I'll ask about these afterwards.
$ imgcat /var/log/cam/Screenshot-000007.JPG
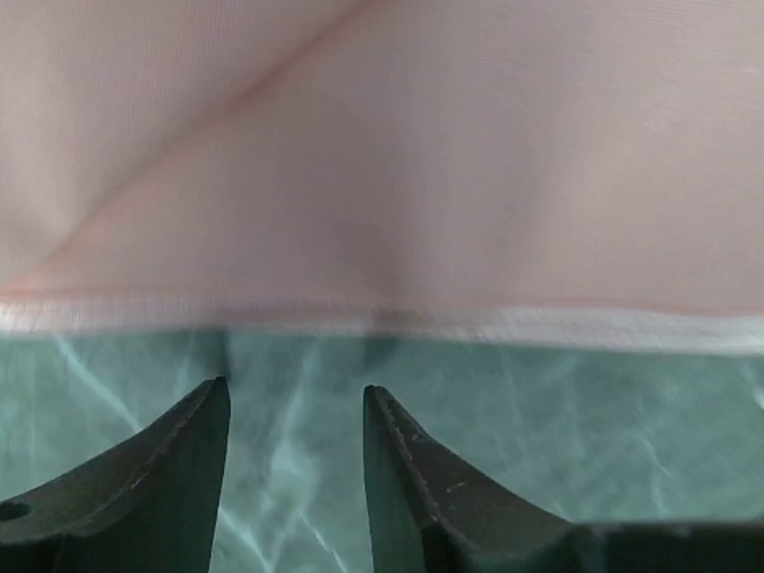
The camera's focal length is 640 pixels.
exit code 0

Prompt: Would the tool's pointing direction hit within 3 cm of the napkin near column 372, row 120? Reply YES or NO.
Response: NO

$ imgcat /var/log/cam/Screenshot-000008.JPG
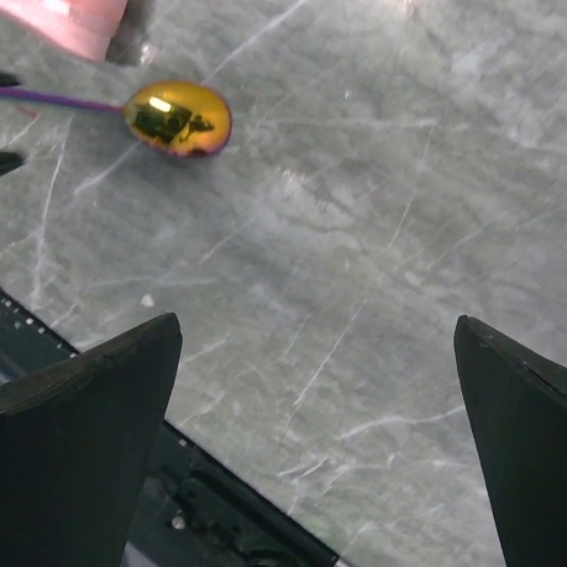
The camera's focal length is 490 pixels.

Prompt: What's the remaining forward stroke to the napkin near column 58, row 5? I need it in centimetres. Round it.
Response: around 17 cm

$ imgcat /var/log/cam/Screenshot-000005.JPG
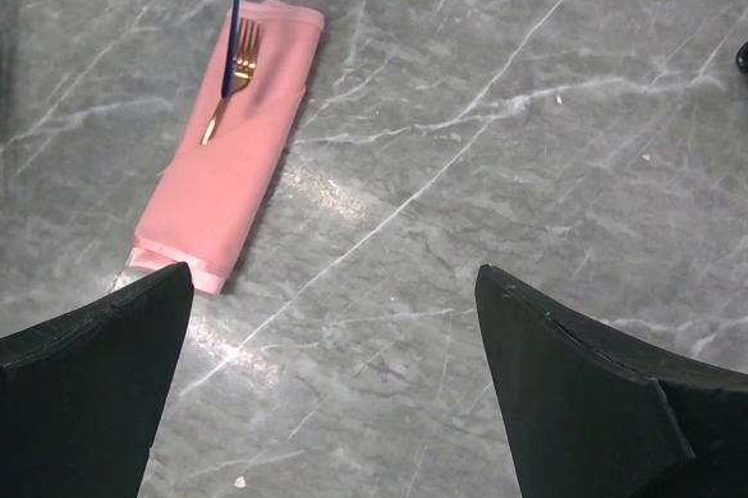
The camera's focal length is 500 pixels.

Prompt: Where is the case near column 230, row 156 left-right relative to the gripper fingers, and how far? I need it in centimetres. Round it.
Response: left: 9 cm

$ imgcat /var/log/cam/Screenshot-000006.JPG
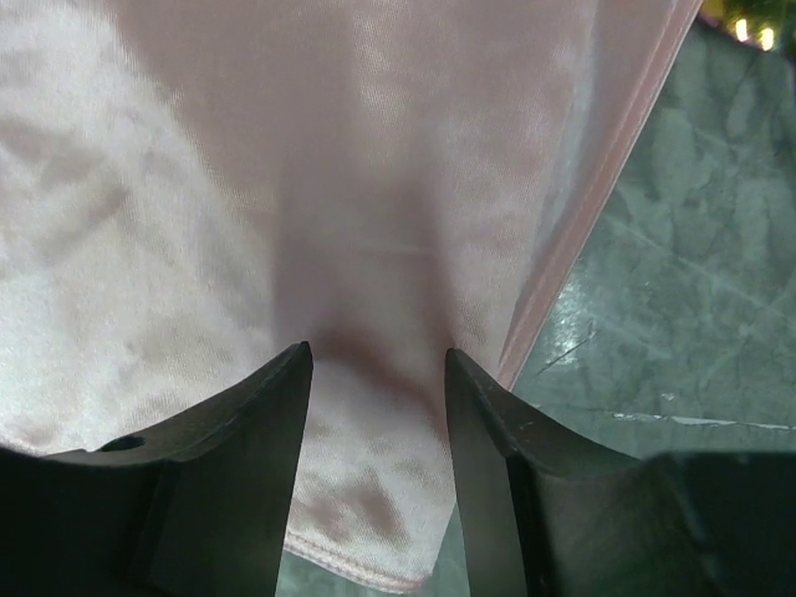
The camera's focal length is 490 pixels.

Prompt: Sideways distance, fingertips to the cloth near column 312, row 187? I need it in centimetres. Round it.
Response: left: 2 cm

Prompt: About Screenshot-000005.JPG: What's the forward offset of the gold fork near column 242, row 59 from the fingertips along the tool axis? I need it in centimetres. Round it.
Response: around 29 cm

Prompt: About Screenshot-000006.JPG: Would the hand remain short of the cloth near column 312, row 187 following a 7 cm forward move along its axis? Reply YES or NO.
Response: NO

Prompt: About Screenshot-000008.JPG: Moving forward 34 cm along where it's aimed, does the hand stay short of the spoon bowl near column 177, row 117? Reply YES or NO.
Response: NO

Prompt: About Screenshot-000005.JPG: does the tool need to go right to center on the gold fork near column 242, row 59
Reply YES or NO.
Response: NO

